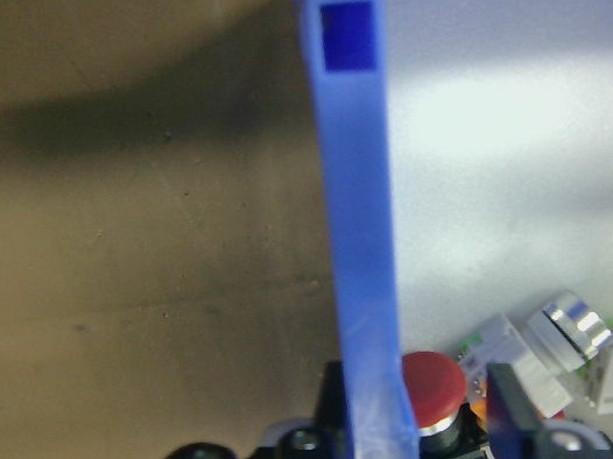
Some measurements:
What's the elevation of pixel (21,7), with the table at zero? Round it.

Pixel (21,7) is 0 inches above the table.

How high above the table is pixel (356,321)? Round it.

Relative to the table, the height of pixel (356,321) is 5 inches.

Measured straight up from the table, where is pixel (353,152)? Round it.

Relative to the table, the height of pixel (353,152) is 5 inches.

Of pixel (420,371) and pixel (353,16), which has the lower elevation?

The one that's lower is pixel (420,371).

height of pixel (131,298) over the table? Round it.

Measured up from the table, pixel (131,298) is at 0 inches.

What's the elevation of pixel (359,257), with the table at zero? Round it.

Measured up from the table, pixel (359,257) is at 5 inches.

